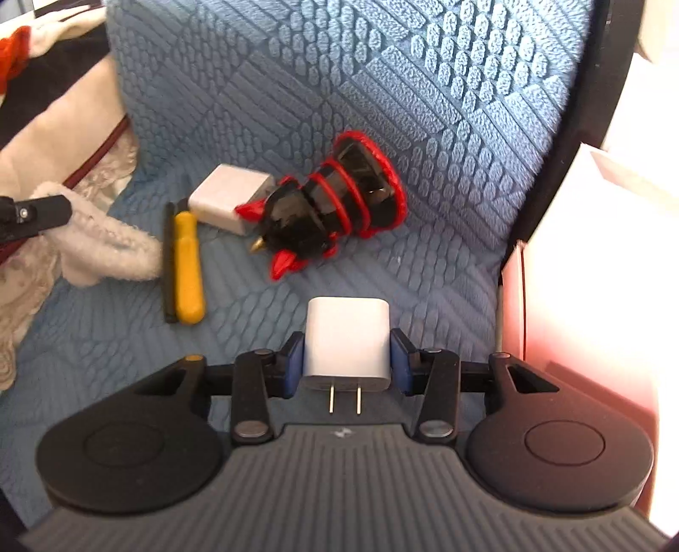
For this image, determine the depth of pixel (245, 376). It's about 0.078 metres away.
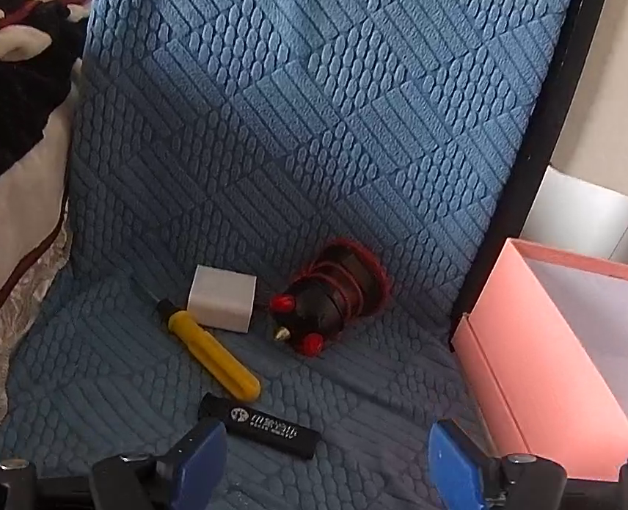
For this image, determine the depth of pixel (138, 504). It's about 0.079 metres away.
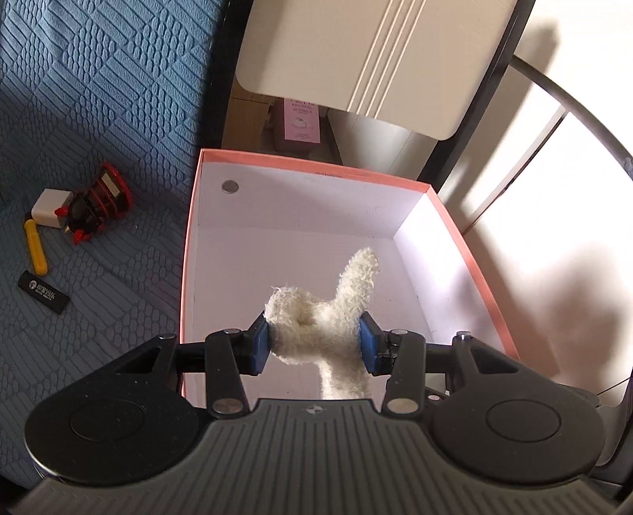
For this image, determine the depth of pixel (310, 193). It's about 0.363 metres away.
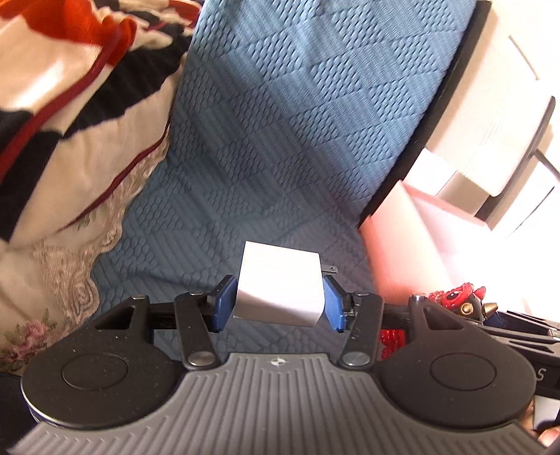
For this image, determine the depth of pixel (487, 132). It's about 0.353 metres away.
